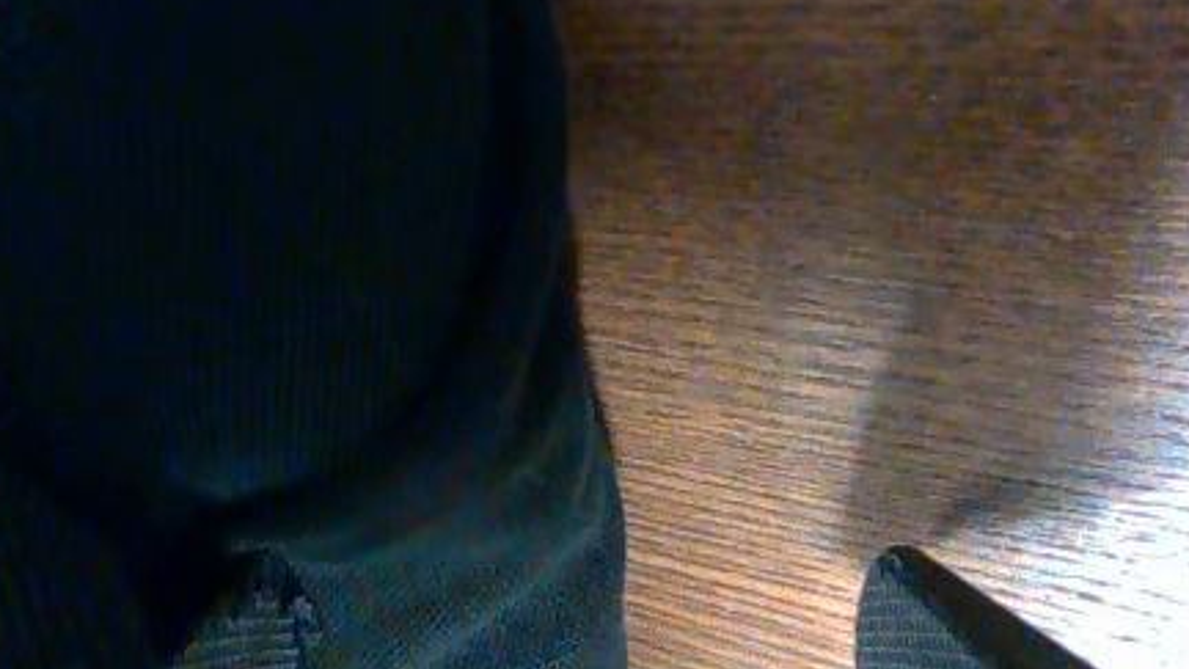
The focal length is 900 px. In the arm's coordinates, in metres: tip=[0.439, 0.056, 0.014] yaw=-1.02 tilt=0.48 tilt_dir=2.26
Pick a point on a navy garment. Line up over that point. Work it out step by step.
Navy garment: at (138, 287)
Where the gripper would land: (653, 469)
Error right in the picture ≈ -0.027 m
Error up in the picture ≈ 0.041 m
Picture right, in the arm's axes = (cos(yaw), sin(yaw)) = (cos(-1.02), sin(-1.02)) = (0.523, -0.852)
Picture up, in the arm's axes = (-sin(yaw), cos(yaw)) = (0.852, 0.523)
Move = error right × picture right + error up × picture up = -0.027 × (0.523, -0.852) + 0.041 × (0.852, 0.523) = (0.021, 0.044) m
New position = tip + move = (0.439, 0.056) + (0.021, 0.044) = (0.460, 0.100) m
Length of the move = √(0.021² + 0.044²) = 0.049 m
Lined up before the move (within 0.02 m)? 0.049 ≥ 0.02, so no
